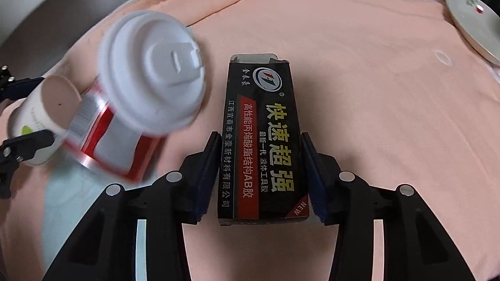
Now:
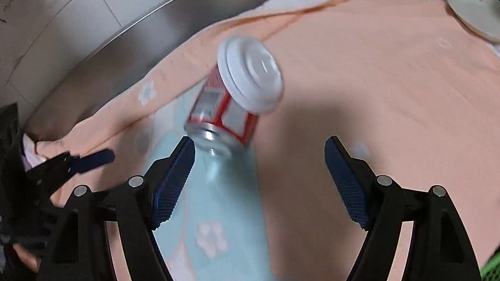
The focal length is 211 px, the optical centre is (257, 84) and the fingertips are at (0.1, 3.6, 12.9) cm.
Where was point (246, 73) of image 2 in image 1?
[137, 75]
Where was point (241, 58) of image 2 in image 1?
[132, 51]
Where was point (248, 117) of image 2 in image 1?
[142, 142]
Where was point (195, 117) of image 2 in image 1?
[69, 139]
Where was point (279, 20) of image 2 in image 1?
out of view
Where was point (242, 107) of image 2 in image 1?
[131, 127]
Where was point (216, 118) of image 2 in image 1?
[89, 145]
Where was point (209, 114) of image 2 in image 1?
[81, 137]
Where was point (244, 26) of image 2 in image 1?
[179, 0]
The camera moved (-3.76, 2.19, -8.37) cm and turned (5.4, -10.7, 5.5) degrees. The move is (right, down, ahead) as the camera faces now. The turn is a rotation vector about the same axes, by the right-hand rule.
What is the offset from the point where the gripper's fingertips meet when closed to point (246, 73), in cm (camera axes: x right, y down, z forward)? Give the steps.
In image 1: (137, 75)
Lens distortion: too large to triangulate
Depth by eye ~ 20.0 cm
Right of the camera = (x - centre x) * depth / focal length = (246 - 257) * 20.0 / 211 = -1.0 cm
Down from the camera = (y - centre y) * depth / focal length = (73 - 84) * 20.0 / 211 = -1.0 cm
Offset = (right, down, depth) - fingertips = (-1.0, -1.0, 20.0) - (0.1, 3.6, 12.9) = (-1.1, -4.6, 7.1) cm
Between the fingers? no
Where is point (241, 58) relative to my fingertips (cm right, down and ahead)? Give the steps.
In image 1: (132, 51)
Lens distortion: too large to triangulate
Depth by eye ~ 20.4 cm
Right of the camera = (x - centre x) * depth / focal length = (241 - 257) * 20.4 / 211 = -1.5 cm
Down from the camera = (y - centre y) * depth / focal length = (58 - 84) * 20.4 / 211 = -2.5 cm
Offset = (right, down, depth) - fingertips = (-1.5, -2.5, 20.4) - (0.1, 3.6, 12.9) = (-1.6, -6.1, 7.5) cm
Between the fingers? no
